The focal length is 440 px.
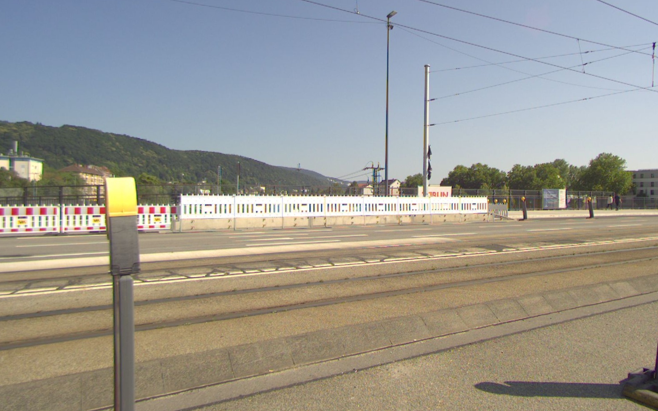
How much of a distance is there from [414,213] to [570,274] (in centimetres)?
1697

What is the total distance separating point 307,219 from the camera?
2063 cm

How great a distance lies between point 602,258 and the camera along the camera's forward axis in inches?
326

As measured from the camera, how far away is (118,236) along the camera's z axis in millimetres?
14771

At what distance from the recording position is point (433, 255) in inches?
332

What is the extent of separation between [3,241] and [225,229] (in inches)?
271

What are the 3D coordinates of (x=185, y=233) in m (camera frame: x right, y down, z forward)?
(-5.09, 0.94, 16.13)

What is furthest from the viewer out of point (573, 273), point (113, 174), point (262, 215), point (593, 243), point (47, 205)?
point (262, 215)

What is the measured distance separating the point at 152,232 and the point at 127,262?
29.3ft

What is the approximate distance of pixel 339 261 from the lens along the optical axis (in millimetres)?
7906

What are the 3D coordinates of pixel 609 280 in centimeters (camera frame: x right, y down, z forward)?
(414, 106, 628)

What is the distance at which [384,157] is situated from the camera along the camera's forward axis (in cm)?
2726

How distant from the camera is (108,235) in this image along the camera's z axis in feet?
49.9

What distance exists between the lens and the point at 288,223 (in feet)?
66.1

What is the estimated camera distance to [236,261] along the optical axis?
815 centimetres

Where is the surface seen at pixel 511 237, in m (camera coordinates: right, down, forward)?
(5.17, 0.86, 12.16)

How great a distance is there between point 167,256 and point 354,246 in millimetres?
3937

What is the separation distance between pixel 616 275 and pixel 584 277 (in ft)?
1.84

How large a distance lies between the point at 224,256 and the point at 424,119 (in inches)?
880

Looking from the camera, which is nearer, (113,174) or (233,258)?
(113,174)

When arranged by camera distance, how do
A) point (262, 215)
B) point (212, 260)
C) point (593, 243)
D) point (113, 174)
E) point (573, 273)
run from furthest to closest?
point (262, 215) → point (593, 243) → point (212, 260) → point (573, 273) → point (113, 174)

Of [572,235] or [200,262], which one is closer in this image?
[200,262]

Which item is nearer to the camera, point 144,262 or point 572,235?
point 144,262
